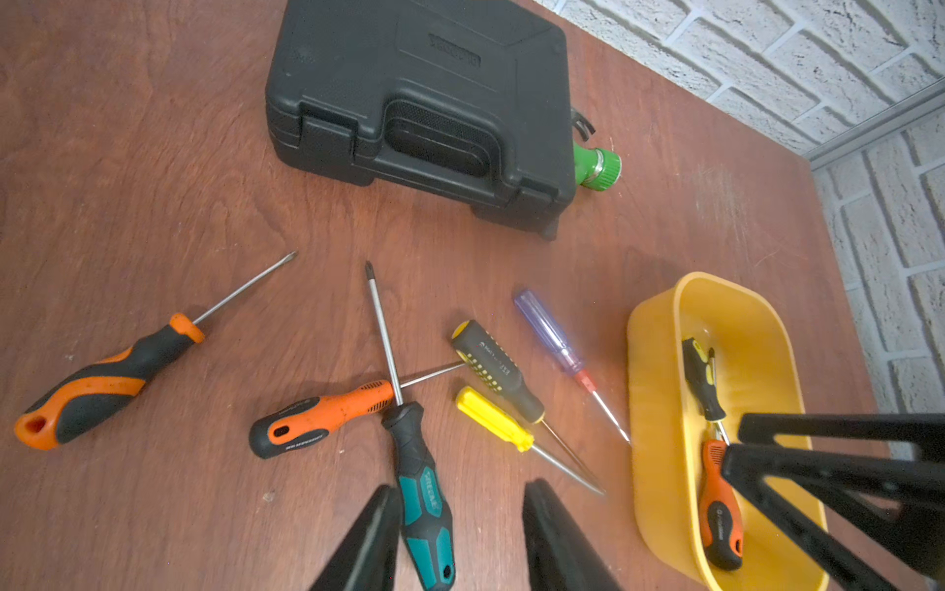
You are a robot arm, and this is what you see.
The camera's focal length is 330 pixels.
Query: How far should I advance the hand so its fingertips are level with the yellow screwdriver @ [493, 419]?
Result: Approximately 12.4 centimeters
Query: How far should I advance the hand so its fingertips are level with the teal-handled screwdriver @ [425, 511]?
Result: Approximately 6.5 centimeters
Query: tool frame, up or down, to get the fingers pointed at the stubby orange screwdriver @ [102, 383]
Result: Down
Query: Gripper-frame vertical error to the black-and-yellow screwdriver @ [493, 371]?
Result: Down: 6.6 centimeters
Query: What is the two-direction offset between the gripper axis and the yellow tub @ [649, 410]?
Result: Right: 16.2 centimeters / down: 12.0 centimeters
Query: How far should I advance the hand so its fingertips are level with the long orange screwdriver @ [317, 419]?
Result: Approximately 8.7 centimeters
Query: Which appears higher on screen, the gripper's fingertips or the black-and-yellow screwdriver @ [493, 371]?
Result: The black-and-yellow screwdriver @ [493, 371]
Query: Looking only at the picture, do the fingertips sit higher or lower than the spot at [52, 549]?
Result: Higher
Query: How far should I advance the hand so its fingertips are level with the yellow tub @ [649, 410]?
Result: Approximately 15.7 centimeters
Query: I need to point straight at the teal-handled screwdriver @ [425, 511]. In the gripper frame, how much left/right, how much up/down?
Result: Left: 2.4 centimeters / down: 10.9 centimeters
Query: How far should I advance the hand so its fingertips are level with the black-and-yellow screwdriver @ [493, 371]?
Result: Approximately 13.8 centimeters
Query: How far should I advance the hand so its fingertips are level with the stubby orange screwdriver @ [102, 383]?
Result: Approximately 7.1 centimeters
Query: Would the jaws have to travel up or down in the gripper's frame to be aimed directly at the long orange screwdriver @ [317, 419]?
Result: Down
